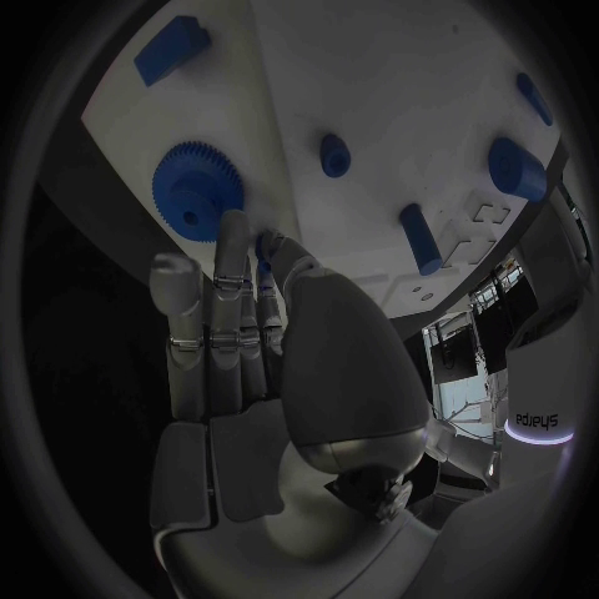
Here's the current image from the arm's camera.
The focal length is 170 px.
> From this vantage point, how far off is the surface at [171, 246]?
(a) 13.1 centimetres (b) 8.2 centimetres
a
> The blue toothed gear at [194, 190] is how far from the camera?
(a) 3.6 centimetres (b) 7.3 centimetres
b
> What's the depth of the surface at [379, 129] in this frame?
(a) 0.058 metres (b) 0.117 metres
a
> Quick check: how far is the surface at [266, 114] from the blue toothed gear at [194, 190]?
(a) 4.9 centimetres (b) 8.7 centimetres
a
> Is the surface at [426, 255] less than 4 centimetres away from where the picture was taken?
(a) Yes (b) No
b
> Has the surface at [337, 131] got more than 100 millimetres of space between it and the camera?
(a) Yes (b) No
b
